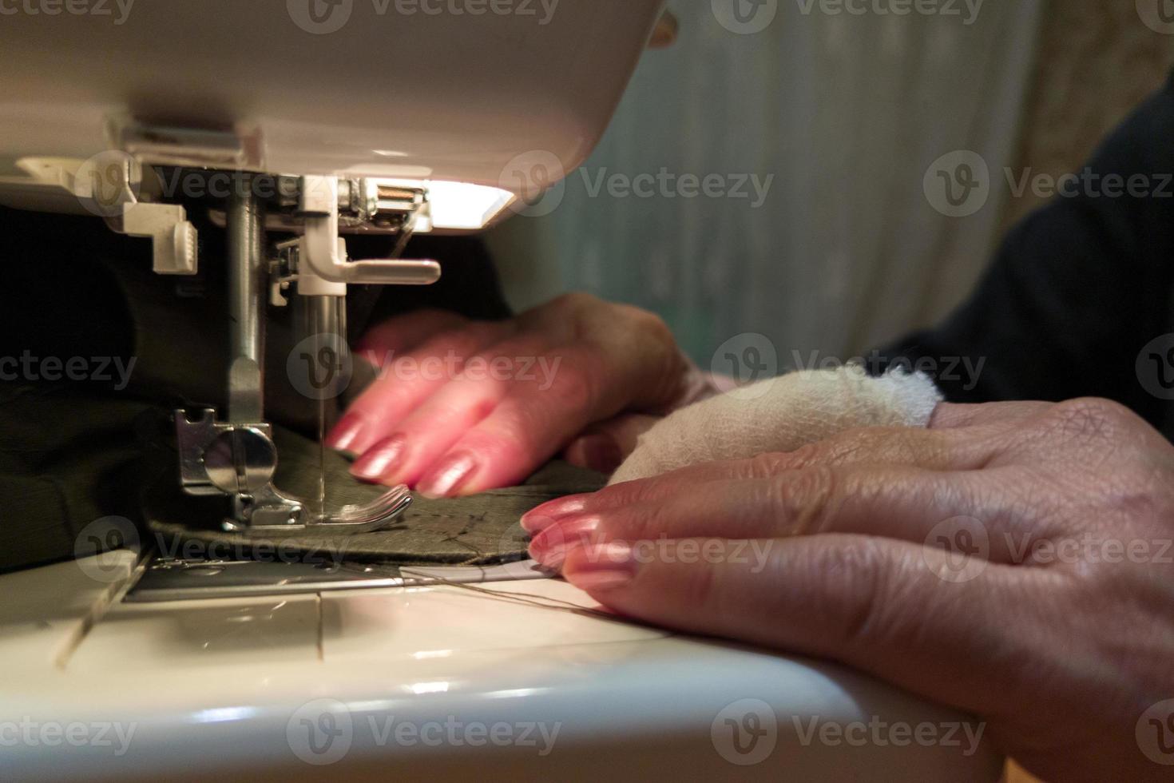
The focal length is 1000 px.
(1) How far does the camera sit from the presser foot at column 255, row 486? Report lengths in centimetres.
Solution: ~16.9 centimetres
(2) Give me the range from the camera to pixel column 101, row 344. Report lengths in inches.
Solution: ~7.4 inches
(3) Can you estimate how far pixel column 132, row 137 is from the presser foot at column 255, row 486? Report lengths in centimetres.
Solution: ~5.9 centimetres
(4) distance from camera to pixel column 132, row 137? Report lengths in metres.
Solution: ~0.143 metres
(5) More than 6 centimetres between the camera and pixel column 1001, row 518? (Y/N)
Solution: Y
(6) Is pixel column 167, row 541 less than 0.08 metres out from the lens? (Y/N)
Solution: N
